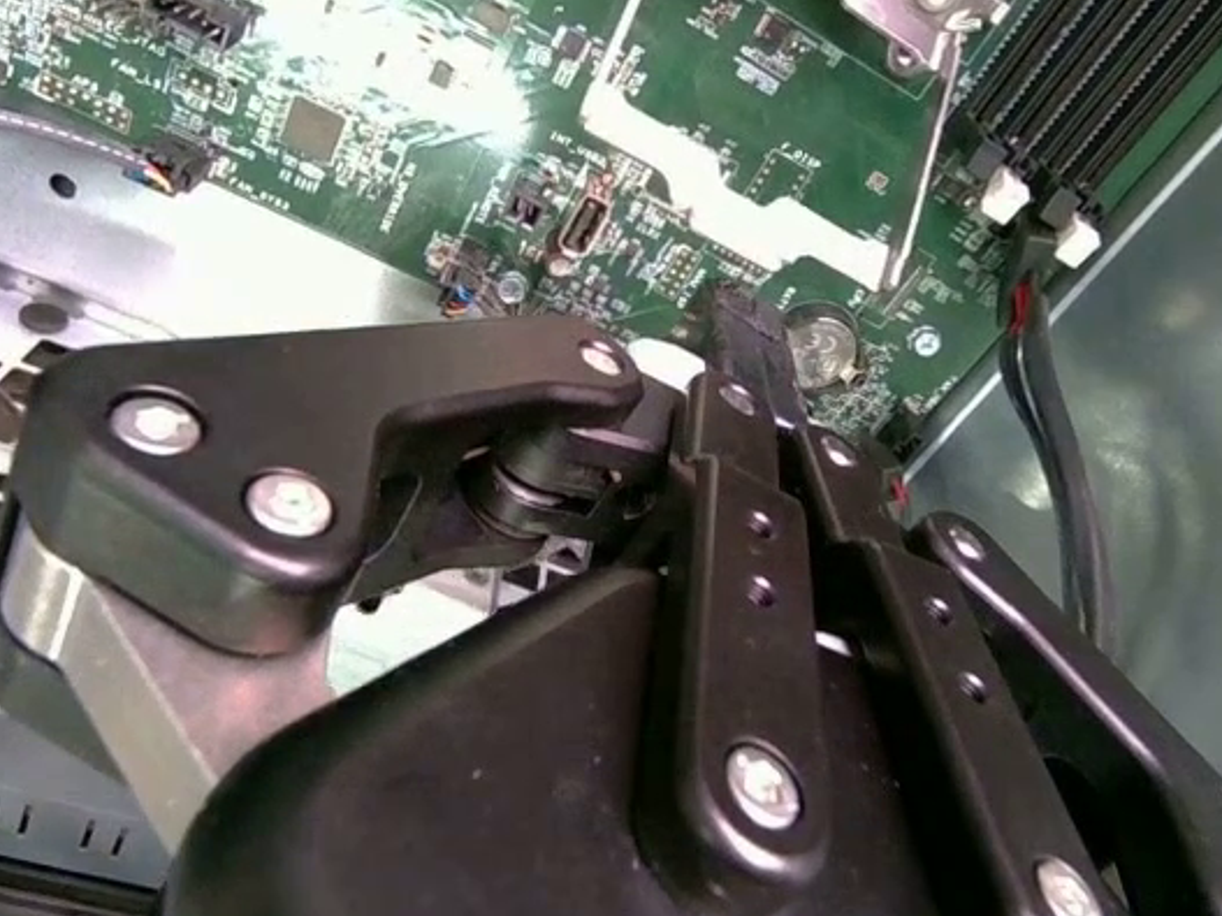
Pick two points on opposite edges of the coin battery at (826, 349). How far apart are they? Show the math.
Actual span ≈ 2.1 cm
Endpoints: (815, 302), (834, 384)
Span in the image = √((834 - 815)² + (384 - 302)²) = 84 px
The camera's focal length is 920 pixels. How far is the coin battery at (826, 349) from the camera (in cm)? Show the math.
Distance = focal length × actual span / span in the image = 920 × 2.1 / 84 = 23.0 cm
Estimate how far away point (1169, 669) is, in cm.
15.3
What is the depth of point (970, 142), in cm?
18.4
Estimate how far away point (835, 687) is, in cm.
9.1
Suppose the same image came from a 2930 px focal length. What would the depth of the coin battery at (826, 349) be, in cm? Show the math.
Distance = focal length × actual span / span in the image = 2930 × 2.1 / 84 = 73.2 cm
